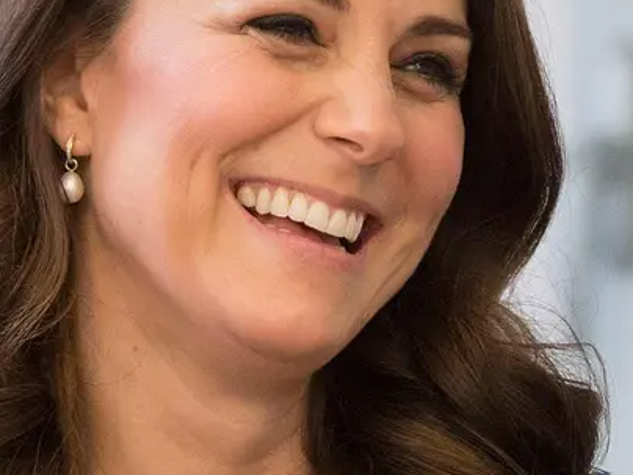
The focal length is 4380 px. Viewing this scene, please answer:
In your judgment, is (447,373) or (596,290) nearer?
(447,373)

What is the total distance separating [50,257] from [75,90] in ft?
0.39

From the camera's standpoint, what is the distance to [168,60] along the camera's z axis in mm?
2915

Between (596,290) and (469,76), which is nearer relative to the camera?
(469,76)

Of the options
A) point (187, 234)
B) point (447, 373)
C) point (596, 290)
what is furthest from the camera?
point (596, 290)

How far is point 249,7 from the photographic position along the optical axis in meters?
2.88

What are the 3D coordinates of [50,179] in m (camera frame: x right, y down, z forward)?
(-0.19, -0.04, 3.11)

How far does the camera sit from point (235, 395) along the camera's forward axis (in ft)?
10.2

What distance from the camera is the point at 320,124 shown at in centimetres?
288

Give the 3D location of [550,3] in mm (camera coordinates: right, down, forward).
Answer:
(391, -390, 7317)

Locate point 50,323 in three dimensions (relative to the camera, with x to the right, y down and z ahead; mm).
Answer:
(-187, 61, 3082)

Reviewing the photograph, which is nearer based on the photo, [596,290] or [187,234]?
[187,234]

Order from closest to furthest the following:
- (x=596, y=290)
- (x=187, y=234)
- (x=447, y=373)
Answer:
(x=187, y=234) → (x=447, y=373) → (x=596, y=290)

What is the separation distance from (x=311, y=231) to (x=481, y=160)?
0.50 meters

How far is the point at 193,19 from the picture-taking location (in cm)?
292

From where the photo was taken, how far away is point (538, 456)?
3412 millimetres

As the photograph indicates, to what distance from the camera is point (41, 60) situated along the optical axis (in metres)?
3.07

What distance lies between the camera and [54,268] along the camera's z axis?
309 centimetres

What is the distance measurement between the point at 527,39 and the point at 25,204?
0.41 m

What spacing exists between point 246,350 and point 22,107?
26 centimetres

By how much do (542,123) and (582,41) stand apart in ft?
13.5

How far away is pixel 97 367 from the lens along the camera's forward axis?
3.13 metres

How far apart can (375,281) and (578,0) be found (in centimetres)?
450
